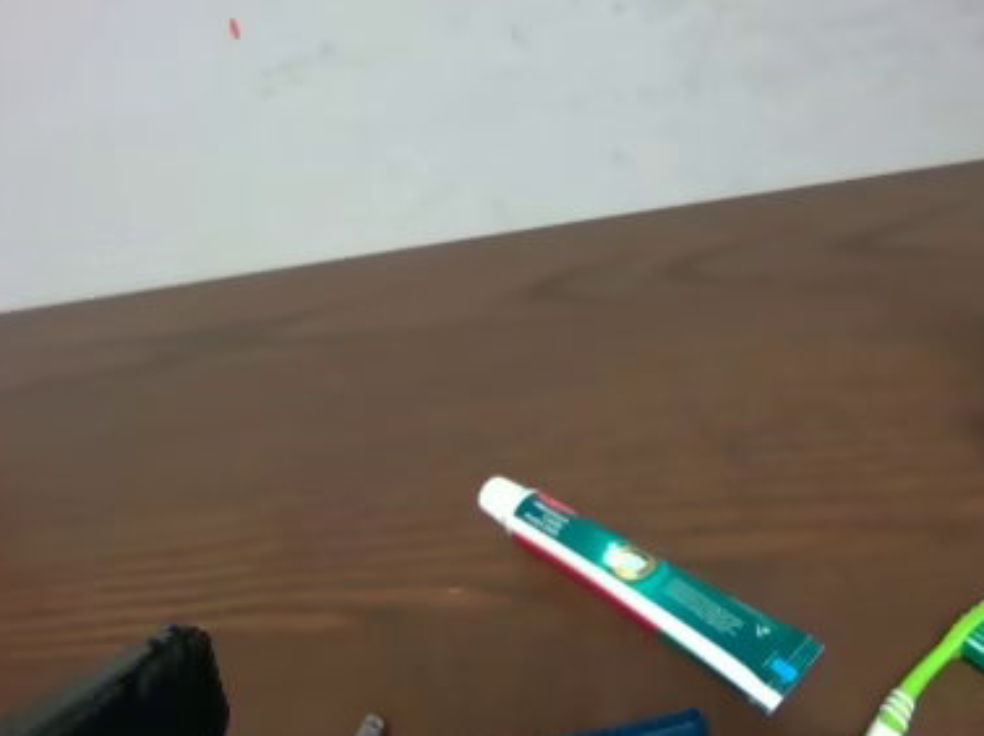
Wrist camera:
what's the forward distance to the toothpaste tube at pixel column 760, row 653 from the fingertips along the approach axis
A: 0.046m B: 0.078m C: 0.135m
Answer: C
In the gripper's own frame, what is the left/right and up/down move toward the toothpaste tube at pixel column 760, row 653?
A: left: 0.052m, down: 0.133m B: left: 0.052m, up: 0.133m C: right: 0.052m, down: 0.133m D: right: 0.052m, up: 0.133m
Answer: C
